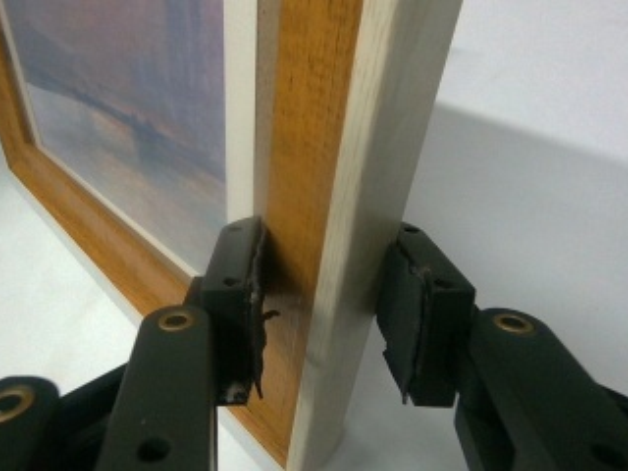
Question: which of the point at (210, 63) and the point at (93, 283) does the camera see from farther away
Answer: The point at (93, 283).

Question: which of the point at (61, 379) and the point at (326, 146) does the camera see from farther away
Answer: The point at (61, 379).

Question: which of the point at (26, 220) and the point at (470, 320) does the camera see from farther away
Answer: The point at (26, 220).

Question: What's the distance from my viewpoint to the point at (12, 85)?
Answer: ~211 mm.

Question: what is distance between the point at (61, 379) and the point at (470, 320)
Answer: ~166 mm.

